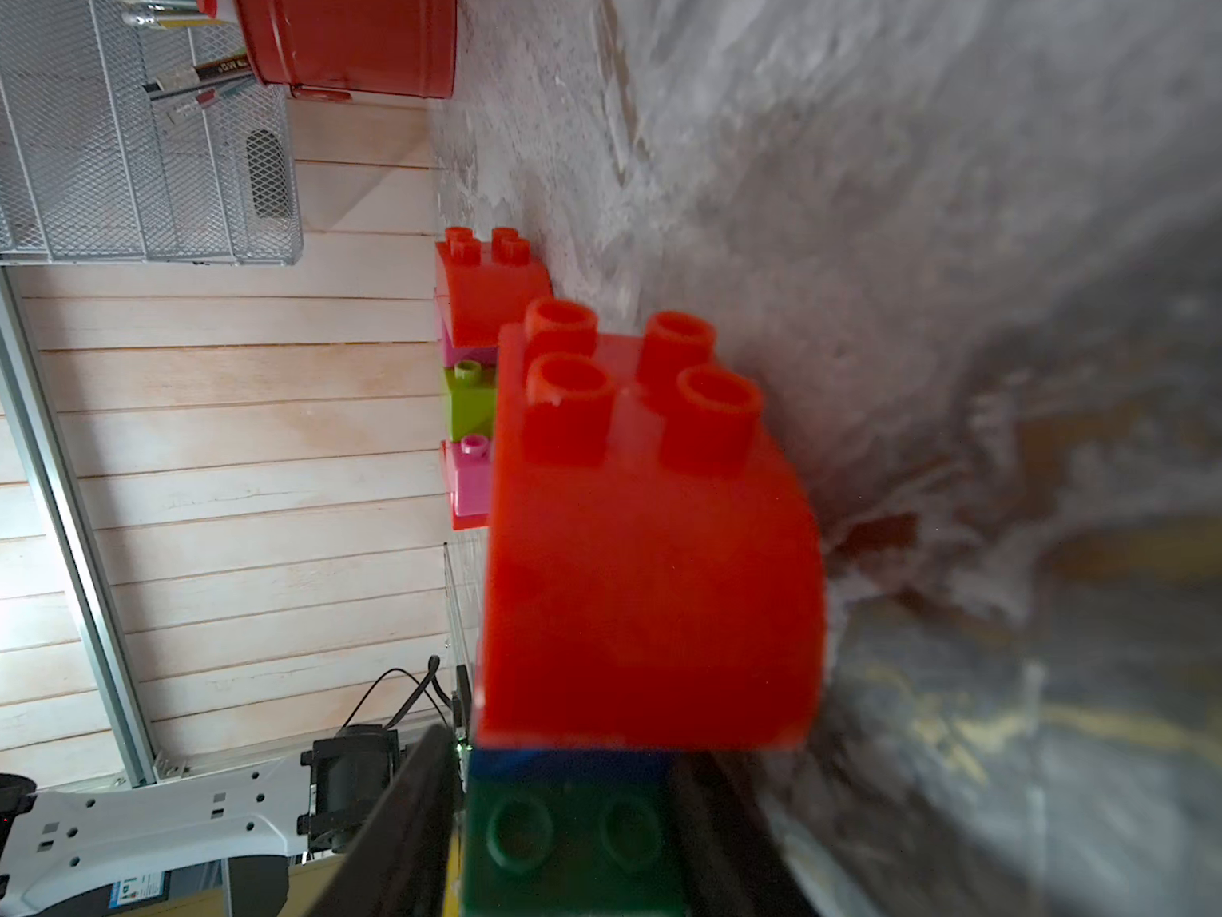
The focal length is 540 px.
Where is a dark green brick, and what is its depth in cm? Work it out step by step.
Location: (573, 840)
Edges: (464, 850), (677, 855)
Size in the image = sqrt((677 - 464)^2 + (855 - 850)^2) = 213 px
Real size ≈ 2.8 cm
Distance from the camera = focal length * real size / size in the image = 540 * 2.8 / 213 = 7.1 cm
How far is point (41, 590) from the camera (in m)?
0.620
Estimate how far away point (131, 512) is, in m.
0.625
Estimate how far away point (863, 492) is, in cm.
6.0
